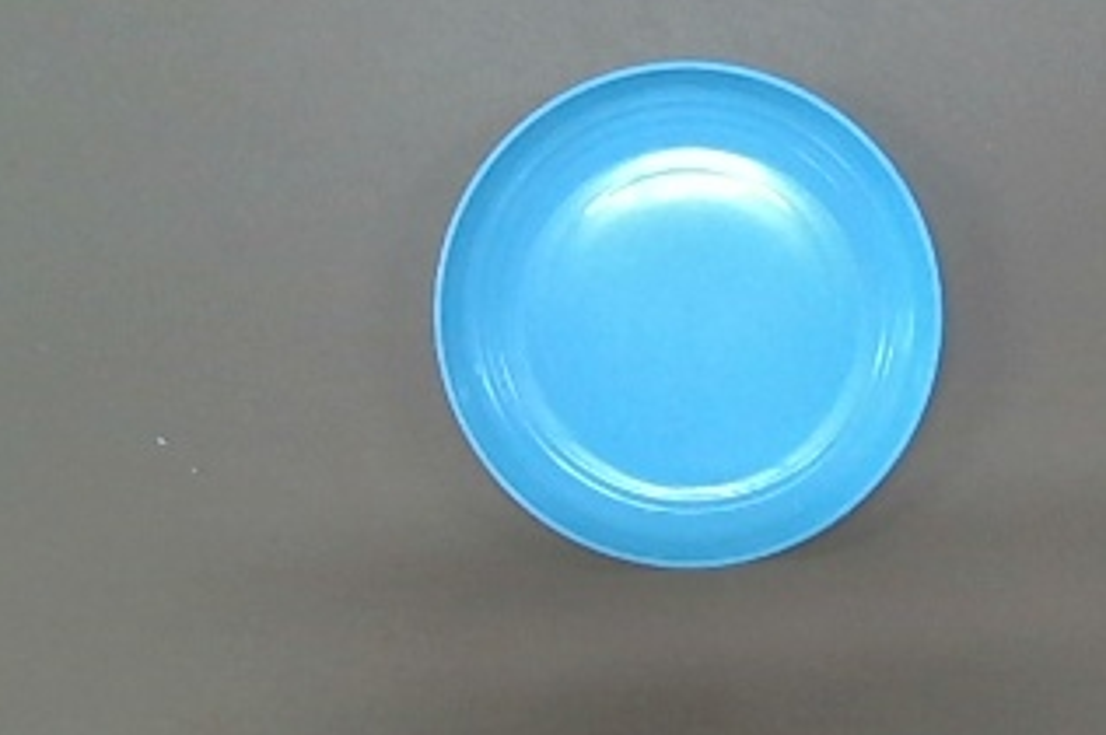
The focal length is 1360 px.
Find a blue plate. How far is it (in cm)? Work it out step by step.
Pixel: (691, 288)
Endpoints: (435, 315), (939, 315)
Size in the image = 939 - 435 = 504 px
Actual size ~ 19.6 cm
Distance from the camera = focal length * actual size / size in the image = 1360 * 19.6 / 504 = 52.9 cm
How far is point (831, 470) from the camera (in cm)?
54.4
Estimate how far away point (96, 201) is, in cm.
54.3
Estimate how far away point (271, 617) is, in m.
0.566
